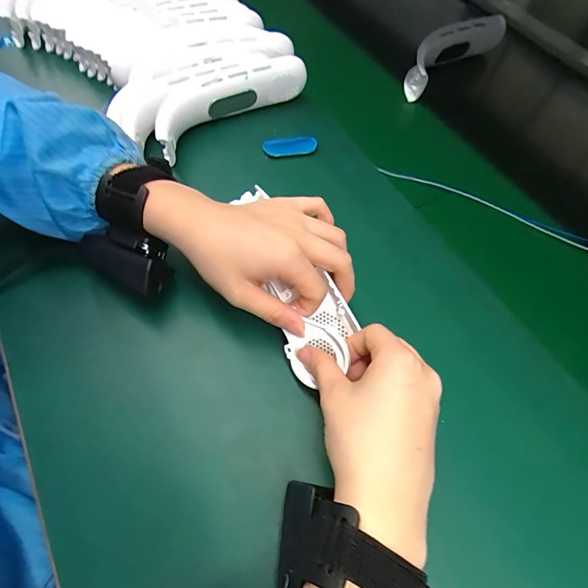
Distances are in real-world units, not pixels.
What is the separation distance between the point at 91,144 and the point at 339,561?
0.995 ft

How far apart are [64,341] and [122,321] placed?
47 millimetres

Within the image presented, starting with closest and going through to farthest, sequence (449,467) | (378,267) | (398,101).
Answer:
(449,467) → (378,267) → (398,101)

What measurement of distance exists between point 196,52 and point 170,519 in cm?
46.0

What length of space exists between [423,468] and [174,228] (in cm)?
21.8

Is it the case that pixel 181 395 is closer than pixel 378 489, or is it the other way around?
pixel 378 489

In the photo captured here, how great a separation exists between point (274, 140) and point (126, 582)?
411 mm

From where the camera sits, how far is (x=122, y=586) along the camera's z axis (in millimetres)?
231

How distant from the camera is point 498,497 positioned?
269 mm

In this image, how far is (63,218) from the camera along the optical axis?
0.917ft

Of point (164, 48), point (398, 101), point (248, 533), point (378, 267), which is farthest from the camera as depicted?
point (398, 101)

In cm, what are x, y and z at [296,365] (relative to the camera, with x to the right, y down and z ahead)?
(0.2, 5.4, 28.2)

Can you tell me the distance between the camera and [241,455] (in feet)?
0.90

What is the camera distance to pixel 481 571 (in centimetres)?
24.4

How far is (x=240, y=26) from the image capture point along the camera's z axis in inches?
18.24

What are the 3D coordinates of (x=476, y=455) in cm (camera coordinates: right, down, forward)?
(13.6, 12.0, 28.0)

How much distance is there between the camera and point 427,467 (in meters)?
0.20

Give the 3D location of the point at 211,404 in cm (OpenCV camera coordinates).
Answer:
(-6.4, 8.6, 29.1)

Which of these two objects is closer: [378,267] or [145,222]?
[145,222]

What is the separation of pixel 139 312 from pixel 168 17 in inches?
15.27

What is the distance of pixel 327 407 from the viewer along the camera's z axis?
9.10 inches

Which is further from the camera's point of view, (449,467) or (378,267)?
(378,267)

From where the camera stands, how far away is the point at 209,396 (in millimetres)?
294
